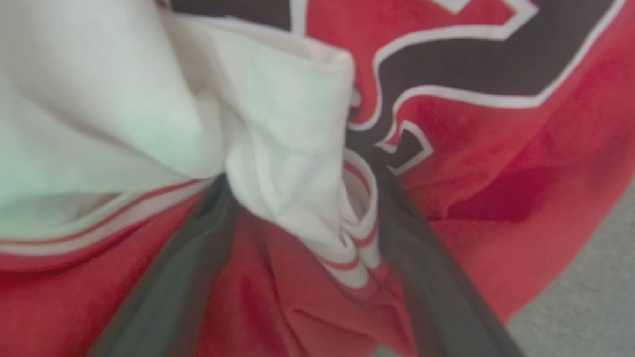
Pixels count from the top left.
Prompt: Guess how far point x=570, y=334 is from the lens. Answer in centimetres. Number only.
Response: 11.3

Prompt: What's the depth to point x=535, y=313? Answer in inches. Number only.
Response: 4.3

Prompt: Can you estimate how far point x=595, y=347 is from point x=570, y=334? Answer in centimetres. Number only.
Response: 1.4

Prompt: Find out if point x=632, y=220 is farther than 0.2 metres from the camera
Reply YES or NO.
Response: NO.

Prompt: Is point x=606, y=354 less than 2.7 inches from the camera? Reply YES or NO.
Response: NO.

